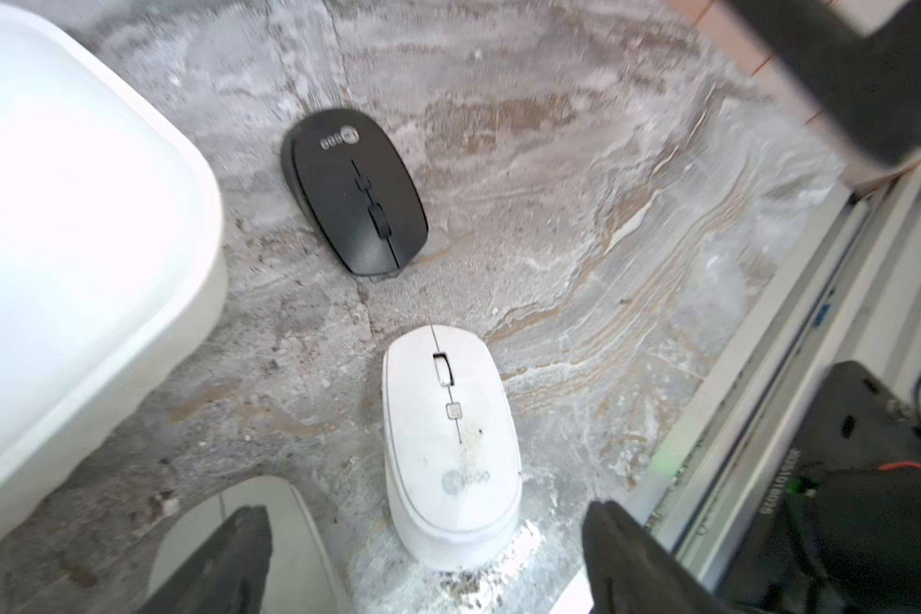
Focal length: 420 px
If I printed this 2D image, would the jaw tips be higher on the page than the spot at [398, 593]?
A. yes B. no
A

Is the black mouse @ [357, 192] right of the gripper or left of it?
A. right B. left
B

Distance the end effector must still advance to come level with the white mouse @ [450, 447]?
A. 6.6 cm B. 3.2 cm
A

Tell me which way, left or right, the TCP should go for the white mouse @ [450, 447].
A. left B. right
B

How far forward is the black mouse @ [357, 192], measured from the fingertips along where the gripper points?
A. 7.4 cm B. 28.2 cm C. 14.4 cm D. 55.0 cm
C

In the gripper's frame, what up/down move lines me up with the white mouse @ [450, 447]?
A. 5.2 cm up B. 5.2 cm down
B

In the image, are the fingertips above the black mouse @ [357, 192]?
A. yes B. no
B

